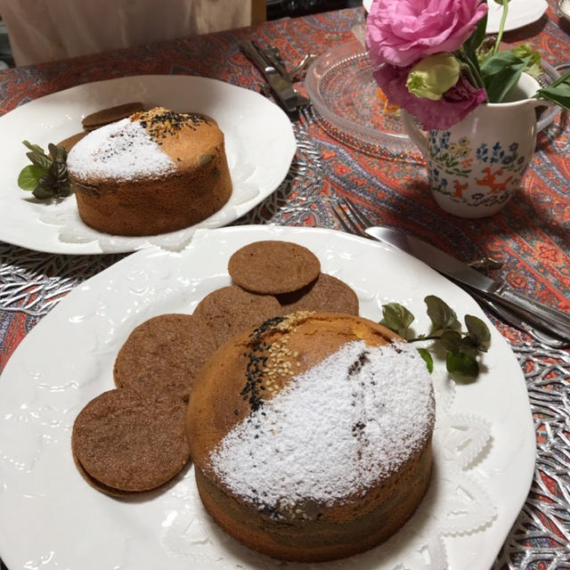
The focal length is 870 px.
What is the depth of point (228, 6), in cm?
86.0
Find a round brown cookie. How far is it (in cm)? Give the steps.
Location: (131, 440)
Edge pixels: (71, 442), (186, 438)
Size in the image = sqrt((186 - 71)^2 + (442 - 438)^2) = 115 px
Real size ≈ 6.0 cm
Depth = focal length * real size / size in the image = 870 * 6.0 / 115 = 45.4 cm
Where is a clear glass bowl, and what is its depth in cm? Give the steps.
Location: (363, 106)
Edge pixels: (306, 90), (549, 124)
Size in the image = sqrt((549 - 306)^2 + (124 - 90)^2) = 245 px
Real size ≈ 20.4 cm
Depth = focal length * real size / size in the image = 870 * 20.4 / 245 = 72.4 cm
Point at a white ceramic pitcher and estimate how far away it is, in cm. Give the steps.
Location: (482, 153)
Edge pixels: (435, 199), (539, 85)
Size in the image = sqrt((539 - 435)^2 + (199 - 85)^2) = 154 px
Real size ≈ 10.0 cm
Depth = focal length * real size / size in the image = 870 * 10.0 / 154 = 56.5 cm
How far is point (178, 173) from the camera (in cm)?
57.9
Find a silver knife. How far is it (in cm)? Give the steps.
Location: (274, 78)
Edge pixels: (243, 41), (298, 108)
Size in the image = sqrt((298 - 243)^2 + (108 - 41)^2) = 87 px
Real size ≈ 7.3 cm
Depth = focal length * real size / size in the image = 870 * 7.3 / 87 = 73.0 cm
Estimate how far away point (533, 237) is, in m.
0.596
